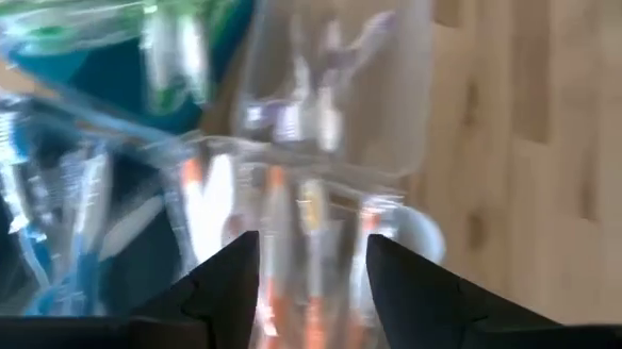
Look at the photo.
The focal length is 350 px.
Input: lateral offset of the toothbrush at (7, 148) from the gripper fingers?
[a] 163 millimetres to the right [b] 163 millimetres to the left
Output: [b]
Input: how far ahead of the gripper tips is the toothbrush at (7, 148) along its axis
[a] 88 millimetres [b] 55 millimetres
Output: [a]
Input: In the wrist-mounted camera's picture, how far above or below the tool's aim does the toothbrush at (7, 148) appear in mm? A rough figure will do.
Output: 15 millimetres up
